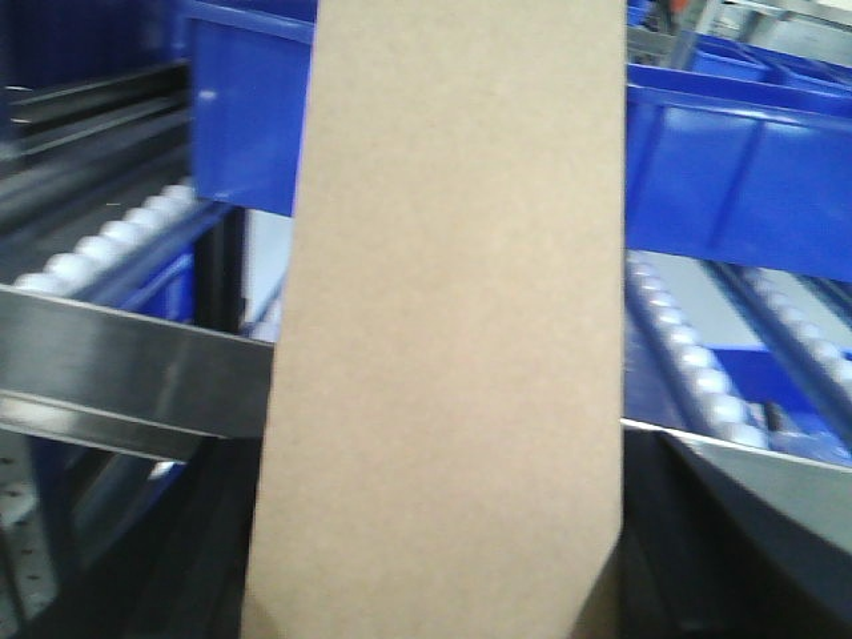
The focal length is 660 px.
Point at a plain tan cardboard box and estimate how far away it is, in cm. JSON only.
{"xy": [442, 498], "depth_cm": 8.7}
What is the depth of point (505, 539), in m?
0.087
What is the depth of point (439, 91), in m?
0.095
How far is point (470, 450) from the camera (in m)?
0.088
